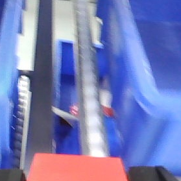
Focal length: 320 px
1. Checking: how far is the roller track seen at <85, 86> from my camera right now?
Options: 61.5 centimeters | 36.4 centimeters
61.5 centimeters
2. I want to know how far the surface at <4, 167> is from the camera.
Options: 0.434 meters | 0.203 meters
0.434 meters
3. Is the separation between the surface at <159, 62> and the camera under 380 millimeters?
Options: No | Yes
No
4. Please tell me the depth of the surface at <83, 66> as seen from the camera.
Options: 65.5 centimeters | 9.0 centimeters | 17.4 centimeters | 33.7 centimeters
65.5 centimeters
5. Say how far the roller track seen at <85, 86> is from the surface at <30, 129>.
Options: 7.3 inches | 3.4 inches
7.3 inches
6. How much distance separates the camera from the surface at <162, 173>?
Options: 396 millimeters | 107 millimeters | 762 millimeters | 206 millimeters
107 millimeters
